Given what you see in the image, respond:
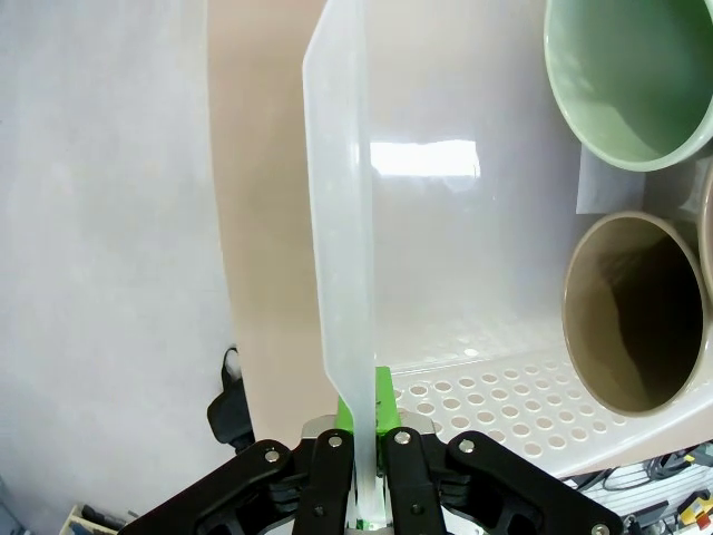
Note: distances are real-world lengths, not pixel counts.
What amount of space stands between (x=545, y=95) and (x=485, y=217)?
2.97 inches

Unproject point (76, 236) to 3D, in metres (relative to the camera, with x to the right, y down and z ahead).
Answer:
(-0.964, -0.124, 1.155)

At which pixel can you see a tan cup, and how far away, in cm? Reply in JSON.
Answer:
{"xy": [635, 312], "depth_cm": 17.6}

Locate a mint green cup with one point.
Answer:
[628,79]

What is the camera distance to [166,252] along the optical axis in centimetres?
117.6

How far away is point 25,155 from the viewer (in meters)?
1.025

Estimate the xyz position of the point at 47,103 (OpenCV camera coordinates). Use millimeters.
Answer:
(-1010, -556, 955)

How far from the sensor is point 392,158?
0.197 metres

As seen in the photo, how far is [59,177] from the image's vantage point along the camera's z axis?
1.065 meters

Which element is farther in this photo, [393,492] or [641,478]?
[641,478]

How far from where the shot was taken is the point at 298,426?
0.286 metres

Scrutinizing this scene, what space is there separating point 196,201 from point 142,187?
190mm

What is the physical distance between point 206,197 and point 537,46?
1072 mm

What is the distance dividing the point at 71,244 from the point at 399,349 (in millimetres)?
1392

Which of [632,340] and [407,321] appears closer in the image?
[632,340]

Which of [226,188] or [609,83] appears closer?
[609,83]

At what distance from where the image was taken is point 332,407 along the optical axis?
0.275 m

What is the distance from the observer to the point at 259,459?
0.094 m

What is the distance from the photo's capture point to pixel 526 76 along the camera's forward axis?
17.8cm
